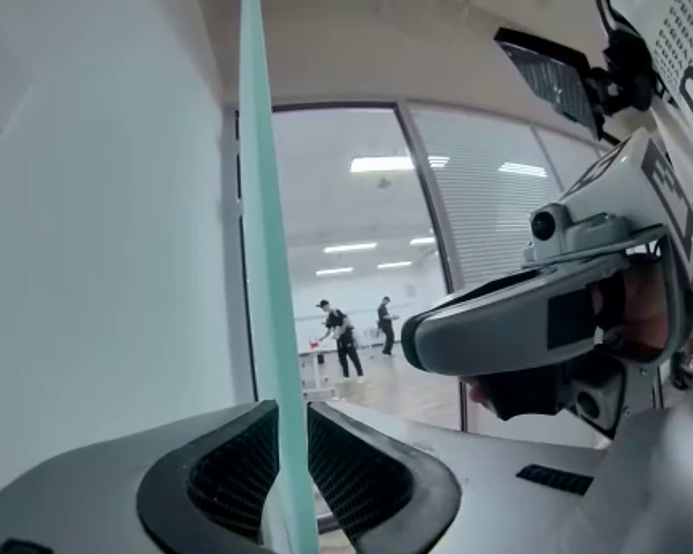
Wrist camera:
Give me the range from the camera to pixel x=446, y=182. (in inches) Looks like 46.8 inches.
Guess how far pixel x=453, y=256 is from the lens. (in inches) 43.7 inches or so.
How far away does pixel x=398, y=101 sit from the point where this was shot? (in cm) Pixel x=398, y=101 sits about 121.7 centimetres away.
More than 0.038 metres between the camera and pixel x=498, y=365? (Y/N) Y.
